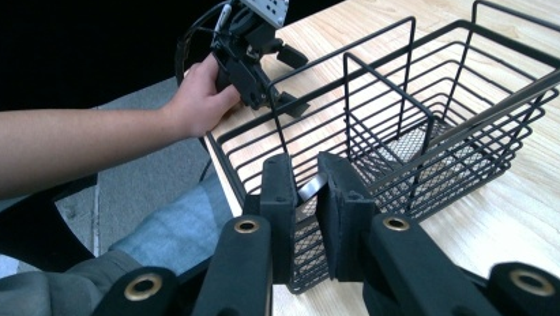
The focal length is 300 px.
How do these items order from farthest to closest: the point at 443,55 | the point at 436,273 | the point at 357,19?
the point at 357,19 → the point at 443,55 → the point at 436,273

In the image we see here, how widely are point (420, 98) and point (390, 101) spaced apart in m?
0.033

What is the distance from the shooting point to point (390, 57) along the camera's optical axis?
20.6 centimetres

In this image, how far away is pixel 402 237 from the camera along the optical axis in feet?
0.211

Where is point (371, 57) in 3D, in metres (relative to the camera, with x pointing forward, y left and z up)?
(0.407, -0.126, 0.138)

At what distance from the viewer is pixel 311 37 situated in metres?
0.469

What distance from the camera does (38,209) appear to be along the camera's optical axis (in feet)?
1.293

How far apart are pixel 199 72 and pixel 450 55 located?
320mm

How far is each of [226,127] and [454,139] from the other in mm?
278

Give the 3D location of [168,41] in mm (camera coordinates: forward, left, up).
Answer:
(1179, 448, 468)

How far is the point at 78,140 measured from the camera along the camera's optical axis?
1.038 ft

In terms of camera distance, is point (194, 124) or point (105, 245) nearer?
point (194, 124)

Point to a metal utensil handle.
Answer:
(311, 191)

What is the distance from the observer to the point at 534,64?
13.40 inches

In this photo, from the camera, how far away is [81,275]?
317 millimetres

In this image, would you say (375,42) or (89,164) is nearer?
(89,164)

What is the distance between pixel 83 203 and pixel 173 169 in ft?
1.353

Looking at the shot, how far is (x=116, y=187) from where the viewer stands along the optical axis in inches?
50.62
